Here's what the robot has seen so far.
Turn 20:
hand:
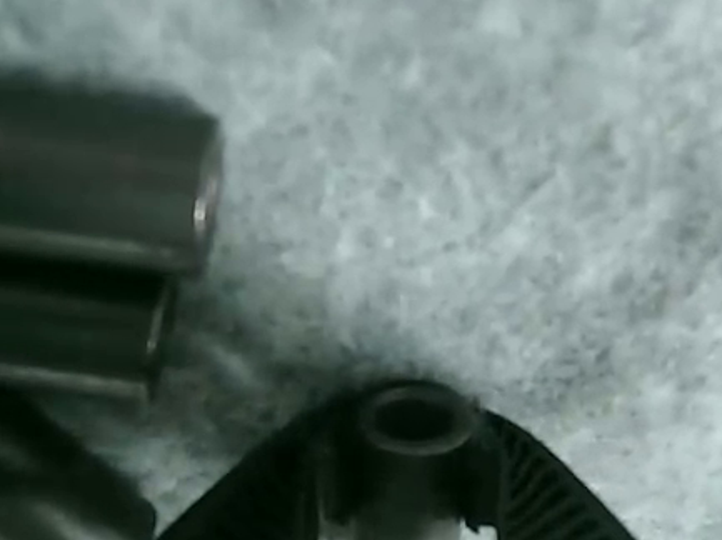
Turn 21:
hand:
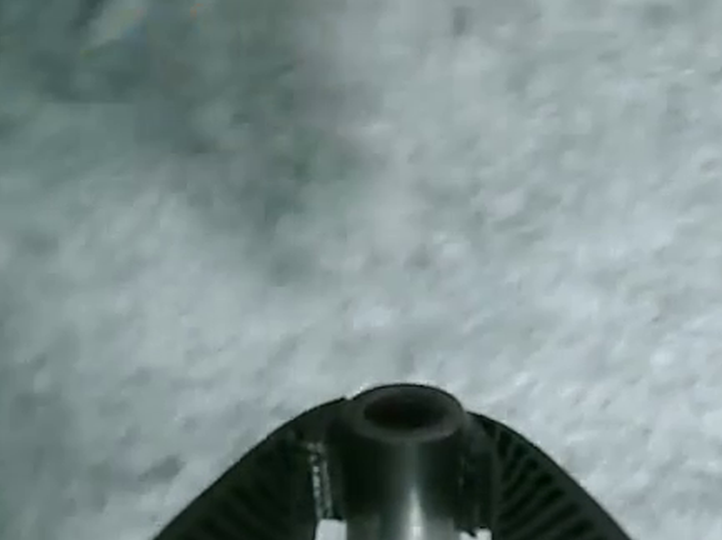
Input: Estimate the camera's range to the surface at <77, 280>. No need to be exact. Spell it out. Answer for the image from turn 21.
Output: Eighteen centimetres.
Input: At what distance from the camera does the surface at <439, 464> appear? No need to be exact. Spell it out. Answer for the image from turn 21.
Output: Eleven centimetres.
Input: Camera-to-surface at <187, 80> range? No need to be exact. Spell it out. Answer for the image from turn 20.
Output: Eight centimetres.
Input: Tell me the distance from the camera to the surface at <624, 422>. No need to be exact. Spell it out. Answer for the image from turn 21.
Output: Eighteen centimetres.
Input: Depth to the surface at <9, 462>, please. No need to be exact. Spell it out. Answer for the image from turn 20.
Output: Ten centimetres.
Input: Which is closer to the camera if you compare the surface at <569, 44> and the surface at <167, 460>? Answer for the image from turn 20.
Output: The surface at <569, 44>.
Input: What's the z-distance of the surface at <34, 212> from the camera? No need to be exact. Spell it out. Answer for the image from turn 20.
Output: Eight centimetres.
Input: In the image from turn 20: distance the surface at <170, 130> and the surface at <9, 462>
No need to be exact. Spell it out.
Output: Five centimetres.
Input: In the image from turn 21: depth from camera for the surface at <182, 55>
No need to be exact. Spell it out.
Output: Sixteen centimetres.
